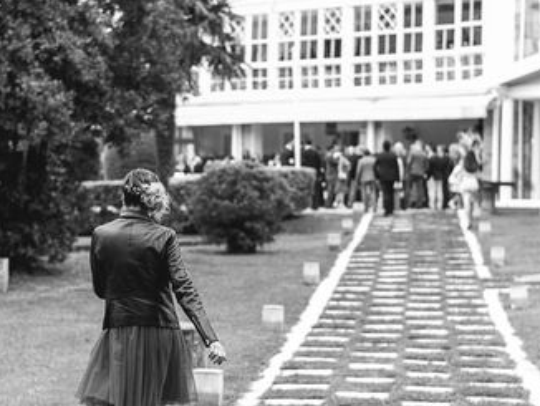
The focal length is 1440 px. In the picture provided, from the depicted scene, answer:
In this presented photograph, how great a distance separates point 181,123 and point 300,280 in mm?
26098

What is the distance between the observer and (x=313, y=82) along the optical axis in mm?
42567

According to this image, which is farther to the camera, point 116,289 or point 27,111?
point 27,111

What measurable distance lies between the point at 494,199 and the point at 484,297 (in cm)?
1563

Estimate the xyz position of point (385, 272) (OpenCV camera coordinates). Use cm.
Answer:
(178, 108, 2238)

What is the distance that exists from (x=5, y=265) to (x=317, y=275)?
14.6 ft

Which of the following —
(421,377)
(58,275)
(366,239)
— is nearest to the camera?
(421,377)

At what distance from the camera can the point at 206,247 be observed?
26.8 m

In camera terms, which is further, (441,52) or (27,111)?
(441,52)

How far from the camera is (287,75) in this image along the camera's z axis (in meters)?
43.3

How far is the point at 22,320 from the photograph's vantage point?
15.8m

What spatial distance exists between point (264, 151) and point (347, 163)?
989 centimetres

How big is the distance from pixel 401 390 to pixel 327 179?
85.1ft

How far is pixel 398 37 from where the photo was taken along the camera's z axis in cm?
4072

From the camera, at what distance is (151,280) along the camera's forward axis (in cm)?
712

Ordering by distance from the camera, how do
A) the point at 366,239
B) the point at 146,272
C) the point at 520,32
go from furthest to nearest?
the point at 520,32 → the point at 366,239 → the point at 146,272

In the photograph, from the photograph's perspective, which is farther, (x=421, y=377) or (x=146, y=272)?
(x=421, y=377)

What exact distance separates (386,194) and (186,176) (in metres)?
4.76

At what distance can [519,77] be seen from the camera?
33.0m

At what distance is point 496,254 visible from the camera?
22814 mm

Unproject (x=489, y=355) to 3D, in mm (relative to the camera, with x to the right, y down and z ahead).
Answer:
(2097, 1459, 13881)

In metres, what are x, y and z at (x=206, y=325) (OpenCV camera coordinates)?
(-0.31, 0.60, 7.04)

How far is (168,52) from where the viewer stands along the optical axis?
20.2 meters
